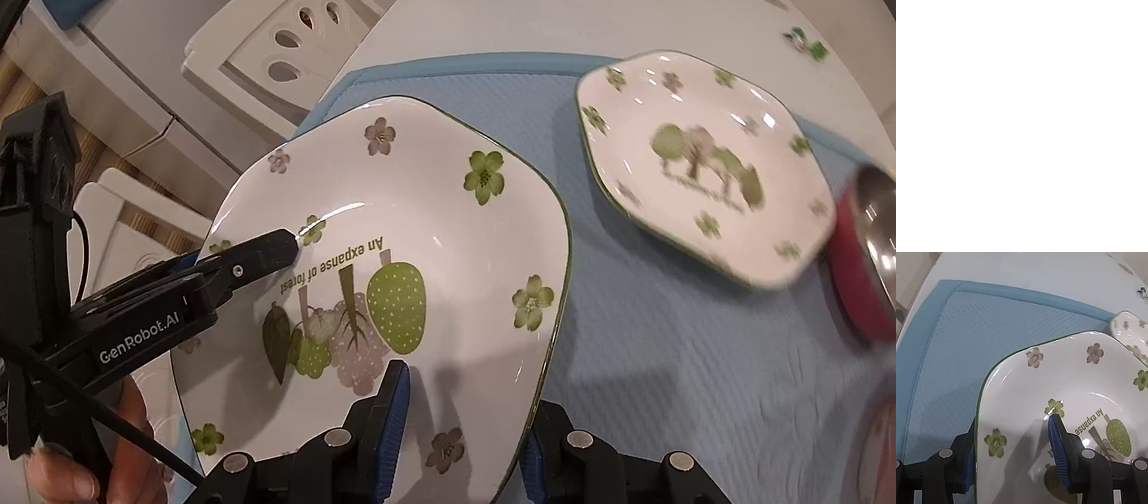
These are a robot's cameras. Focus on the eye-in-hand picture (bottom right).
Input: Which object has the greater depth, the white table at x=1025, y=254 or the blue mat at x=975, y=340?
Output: The farther one is the white table.
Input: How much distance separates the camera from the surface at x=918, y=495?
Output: 11.2 centimetres, roughly.
